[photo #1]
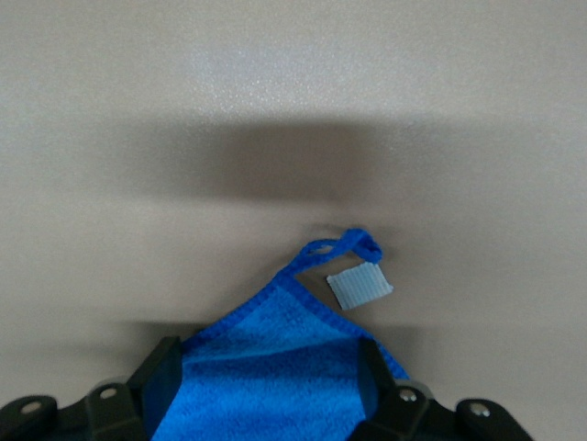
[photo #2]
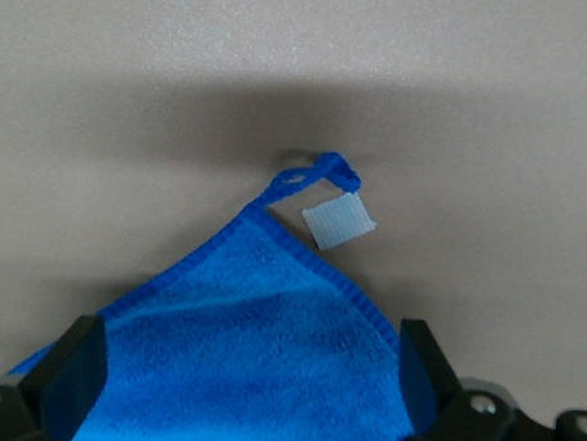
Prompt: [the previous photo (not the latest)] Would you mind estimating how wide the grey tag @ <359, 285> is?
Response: 2.2 centimetres, roughly.

